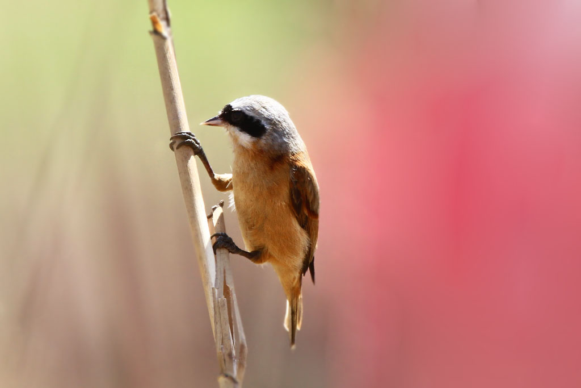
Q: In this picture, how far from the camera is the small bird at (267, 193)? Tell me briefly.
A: The range from the camera to the small bird at (267, 193) is 25.5 cm.
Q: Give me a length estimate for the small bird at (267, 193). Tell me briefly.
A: Along its longest axis, the small bird at (267, 193) measures 9.8 cm.
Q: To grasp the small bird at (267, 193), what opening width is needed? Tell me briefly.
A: In reality, the small bird at (267, 193) is 4.5 cm wide.
